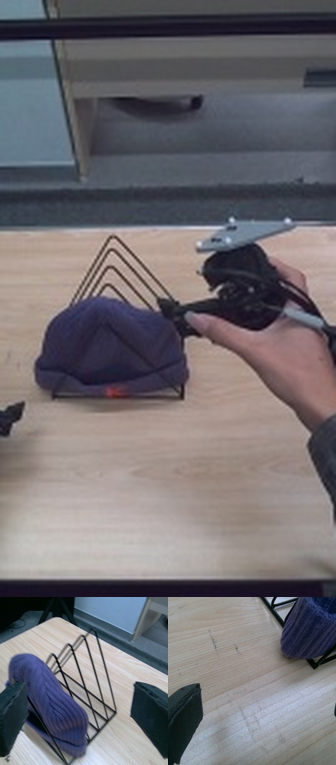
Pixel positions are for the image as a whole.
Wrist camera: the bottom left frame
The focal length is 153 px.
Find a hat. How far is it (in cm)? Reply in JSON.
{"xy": [47, 698], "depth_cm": 19.4}
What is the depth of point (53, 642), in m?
0.51
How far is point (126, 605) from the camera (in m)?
1.30
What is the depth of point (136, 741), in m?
0.31
